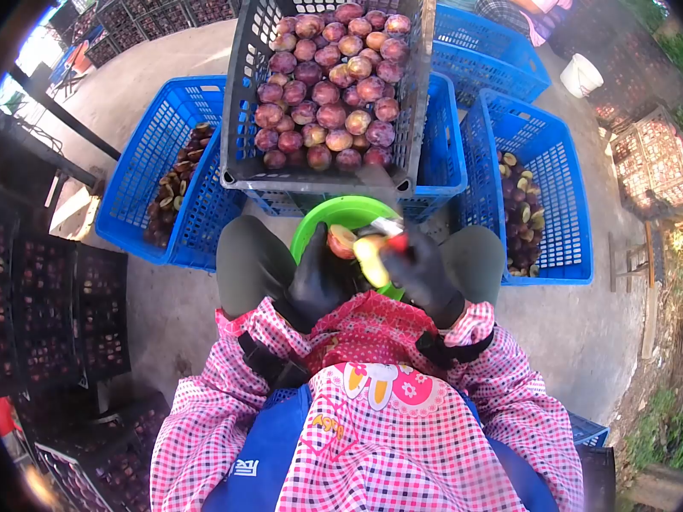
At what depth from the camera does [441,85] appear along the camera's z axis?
0.570 metres

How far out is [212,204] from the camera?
0.659 metres

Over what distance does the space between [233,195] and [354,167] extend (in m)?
0.416

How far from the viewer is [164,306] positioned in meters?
0.786

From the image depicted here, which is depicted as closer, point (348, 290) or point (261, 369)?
point (261, 369)

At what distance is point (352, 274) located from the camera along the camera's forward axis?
1.290ft

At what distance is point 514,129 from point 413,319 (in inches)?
29.42

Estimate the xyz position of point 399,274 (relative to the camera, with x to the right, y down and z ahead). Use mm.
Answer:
(61, 19, 272)

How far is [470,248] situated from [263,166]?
1.537ft

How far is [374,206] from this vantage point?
0.575 meters

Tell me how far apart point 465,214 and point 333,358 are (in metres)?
0.577

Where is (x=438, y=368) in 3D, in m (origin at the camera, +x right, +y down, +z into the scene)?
(0.156, 0.183, 0.377)

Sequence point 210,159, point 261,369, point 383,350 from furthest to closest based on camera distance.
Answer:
point 210,159, point 383,350, point 261,369

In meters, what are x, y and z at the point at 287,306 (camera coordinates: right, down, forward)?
(-0.075, 0.068, 0.350)

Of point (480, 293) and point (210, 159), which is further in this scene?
point (210, 159)

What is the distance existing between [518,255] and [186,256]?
3.259 feet

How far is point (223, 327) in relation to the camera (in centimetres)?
42.1

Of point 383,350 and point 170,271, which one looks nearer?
point 383,350

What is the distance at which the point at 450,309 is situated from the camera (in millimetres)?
296

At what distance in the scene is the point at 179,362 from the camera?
754mm

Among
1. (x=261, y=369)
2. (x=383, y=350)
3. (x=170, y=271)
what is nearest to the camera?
(x=261, y=369)

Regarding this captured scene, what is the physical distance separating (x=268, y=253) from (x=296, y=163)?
0.236 meters

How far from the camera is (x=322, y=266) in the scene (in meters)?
0.366
